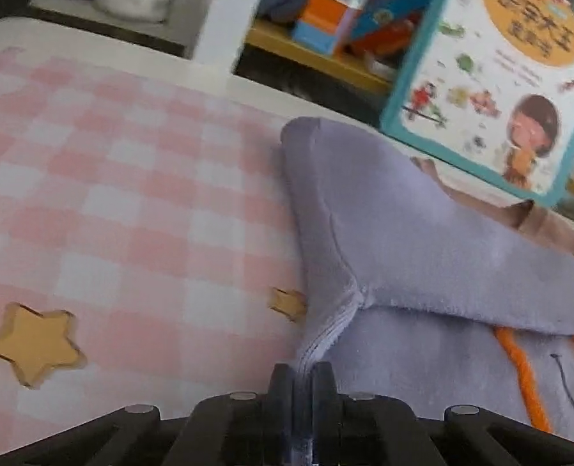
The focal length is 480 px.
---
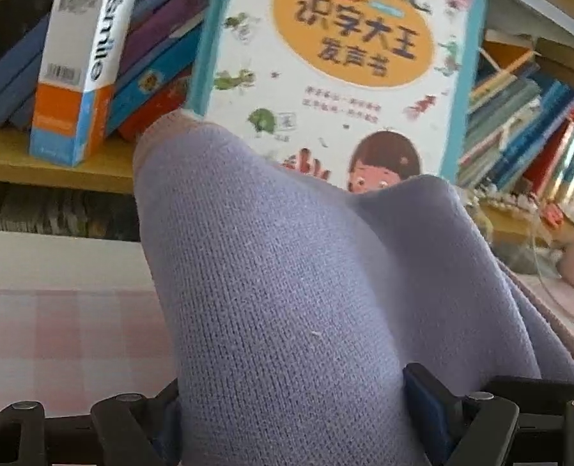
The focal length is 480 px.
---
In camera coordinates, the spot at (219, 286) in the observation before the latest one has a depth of 20.5 centimeters.
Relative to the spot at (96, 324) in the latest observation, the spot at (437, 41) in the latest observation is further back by 12.8 centimeters.
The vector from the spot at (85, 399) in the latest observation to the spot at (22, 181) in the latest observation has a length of 18.4 centimeters.
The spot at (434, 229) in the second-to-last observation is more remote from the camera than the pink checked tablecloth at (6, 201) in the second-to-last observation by 8.3 centimeters.
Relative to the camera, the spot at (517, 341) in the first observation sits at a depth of 25.0 centimeters.
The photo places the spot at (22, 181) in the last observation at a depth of 30.8 centimeters.
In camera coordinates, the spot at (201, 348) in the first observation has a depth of 17.3 centimeters.
